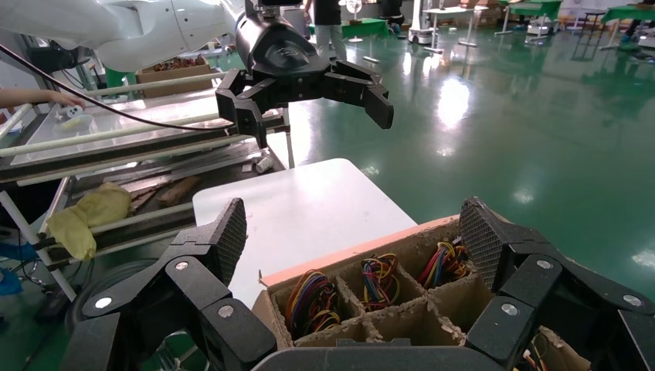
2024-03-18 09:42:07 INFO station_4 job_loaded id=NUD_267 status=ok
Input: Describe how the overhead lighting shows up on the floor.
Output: As bright, glossy reflections
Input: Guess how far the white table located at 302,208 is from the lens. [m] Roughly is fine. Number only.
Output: 1.0
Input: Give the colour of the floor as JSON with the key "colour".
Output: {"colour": "green"}
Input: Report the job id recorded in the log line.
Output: NUD_267
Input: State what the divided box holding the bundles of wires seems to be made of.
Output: Cardboard
